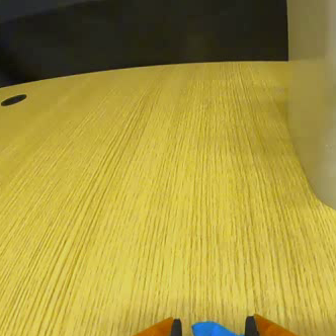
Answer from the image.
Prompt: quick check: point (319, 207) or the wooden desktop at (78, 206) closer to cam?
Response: point (319, 207)

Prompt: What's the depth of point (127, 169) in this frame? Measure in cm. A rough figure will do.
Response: 28 centimetres

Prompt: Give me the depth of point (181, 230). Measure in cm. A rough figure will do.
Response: 20 centimetres

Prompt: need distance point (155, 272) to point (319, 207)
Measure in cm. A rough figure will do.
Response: 12 centimetres

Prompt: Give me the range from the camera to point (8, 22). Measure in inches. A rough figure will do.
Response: 22 inches

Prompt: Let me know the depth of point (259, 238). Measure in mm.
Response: 190 millimetres

